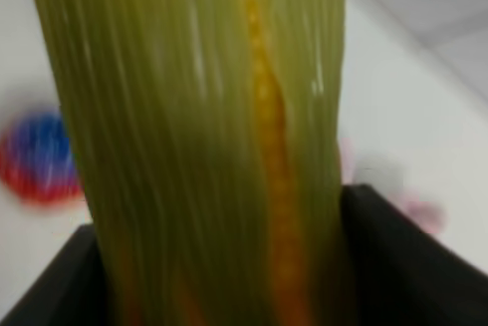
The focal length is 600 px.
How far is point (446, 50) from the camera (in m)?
0.504
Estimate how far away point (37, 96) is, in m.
0.414
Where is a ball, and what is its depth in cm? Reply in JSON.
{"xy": [36, 161], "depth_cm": 34.5}
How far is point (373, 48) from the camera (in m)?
0.490
